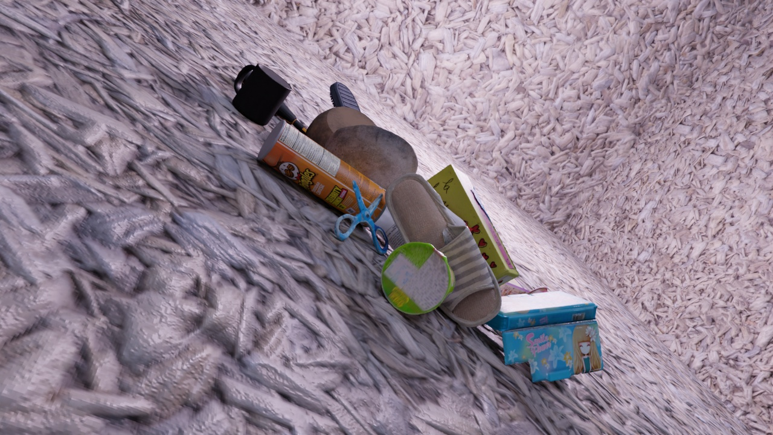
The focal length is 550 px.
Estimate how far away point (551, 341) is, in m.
0.902
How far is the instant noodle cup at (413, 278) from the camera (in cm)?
80.0
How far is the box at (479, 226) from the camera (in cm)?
98.0
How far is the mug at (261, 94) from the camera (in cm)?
106.2
